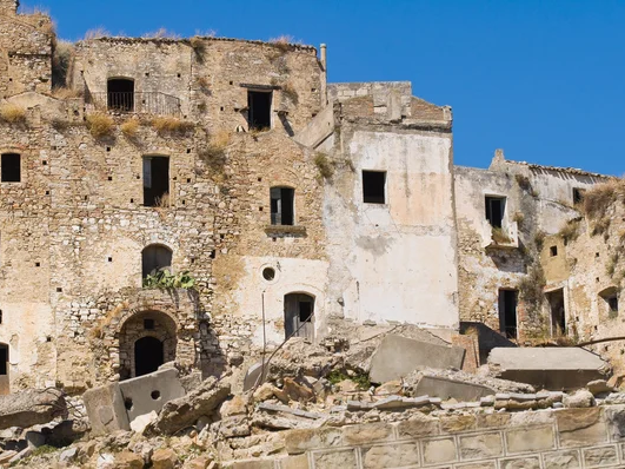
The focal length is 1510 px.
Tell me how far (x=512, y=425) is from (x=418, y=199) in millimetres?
15930

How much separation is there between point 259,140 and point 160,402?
10.7 metres

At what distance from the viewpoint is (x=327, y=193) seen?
146 feet

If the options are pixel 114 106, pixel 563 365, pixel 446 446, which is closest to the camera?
pixel 446 446

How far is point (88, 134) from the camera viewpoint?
43.2 m

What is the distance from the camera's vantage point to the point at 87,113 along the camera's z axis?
43814 mm

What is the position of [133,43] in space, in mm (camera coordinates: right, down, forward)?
(-5963, -6375, 50319)

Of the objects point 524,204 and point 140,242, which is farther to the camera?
point 524,204

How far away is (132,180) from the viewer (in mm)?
43077

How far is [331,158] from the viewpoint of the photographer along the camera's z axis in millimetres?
44726

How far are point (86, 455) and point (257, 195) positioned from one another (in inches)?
527

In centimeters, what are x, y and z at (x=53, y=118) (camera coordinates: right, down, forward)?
(-740, -331, 4312)

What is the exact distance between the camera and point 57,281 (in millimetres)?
41714

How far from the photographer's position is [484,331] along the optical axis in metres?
47.4

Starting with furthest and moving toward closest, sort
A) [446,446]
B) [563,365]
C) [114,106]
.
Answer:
1. [114,106]
2. [563,365]
3. [446,446]

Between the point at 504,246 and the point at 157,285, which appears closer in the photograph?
the point at 157,285

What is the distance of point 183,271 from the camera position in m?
42.7

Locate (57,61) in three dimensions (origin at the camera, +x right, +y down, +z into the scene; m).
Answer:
(-8.34, -5.63, 49.30)

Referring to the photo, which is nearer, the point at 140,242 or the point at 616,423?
the point at 616,423

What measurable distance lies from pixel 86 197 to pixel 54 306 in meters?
3.33

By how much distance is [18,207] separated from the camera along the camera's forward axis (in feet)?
138

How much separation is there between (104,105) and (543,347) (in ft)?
52.3

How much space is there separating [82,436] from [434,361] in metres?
8.91
